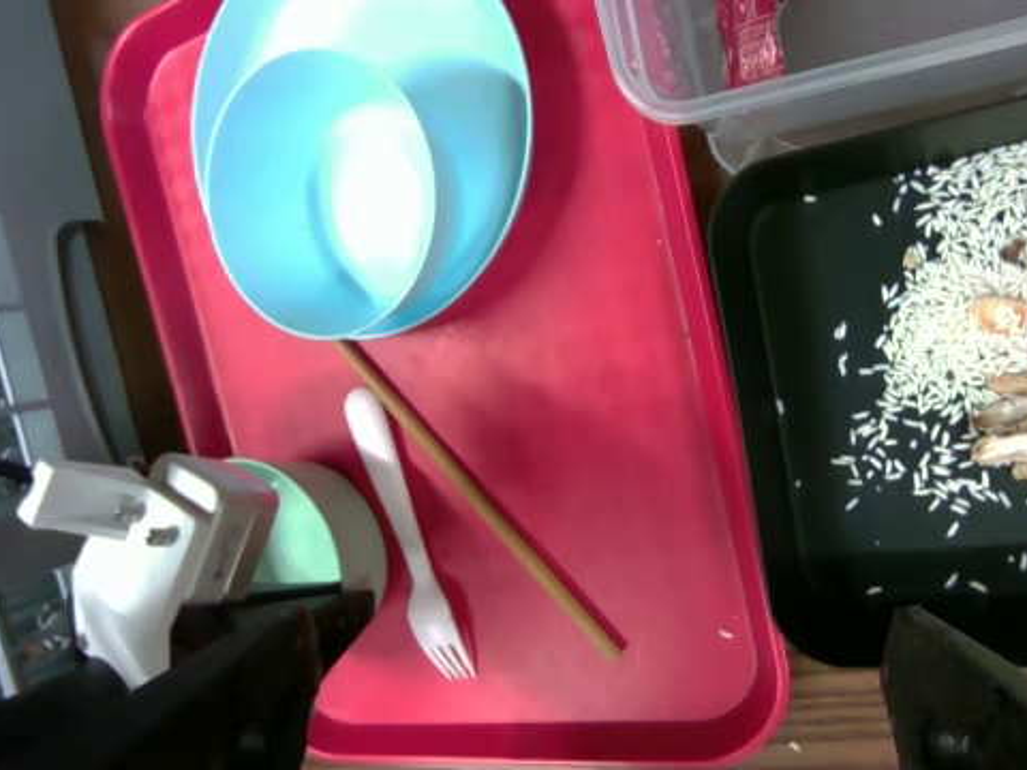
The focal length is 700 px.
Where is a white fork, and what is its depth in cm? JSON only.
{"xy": [426, 612], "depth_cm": 35.0}
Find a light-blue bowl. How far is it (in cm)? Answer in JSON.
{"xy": [317, 159], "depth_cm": 33.6}
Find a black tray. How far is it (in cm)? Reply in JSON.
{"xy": [803, 257], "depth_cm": 27.5}
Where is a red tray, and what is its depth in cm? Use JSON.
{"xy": [565, 375], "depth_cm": 31.7}
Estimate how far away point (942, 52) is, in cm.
16.4
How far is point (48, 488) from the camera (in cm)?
21.4
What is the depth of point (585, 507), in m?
0.323
